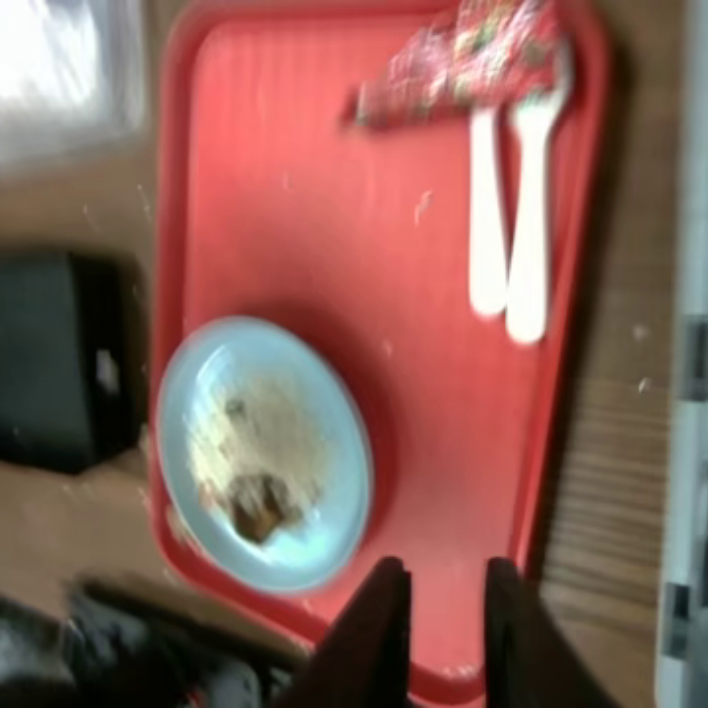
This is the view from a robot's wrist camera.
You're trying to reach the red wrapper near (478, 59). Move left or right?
right

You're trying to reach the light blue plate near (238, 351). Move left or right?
left

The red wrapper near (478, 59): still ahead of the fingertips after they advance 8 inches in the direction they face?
yes

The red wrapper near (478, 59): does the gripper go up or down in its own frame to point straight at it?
up

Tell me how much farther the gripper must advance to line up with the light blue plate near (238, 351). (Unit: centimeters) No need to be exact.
31 centimeters

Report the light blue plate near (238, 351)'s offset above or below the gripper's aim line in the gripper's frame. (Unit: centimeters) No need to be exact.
10 centimeters down

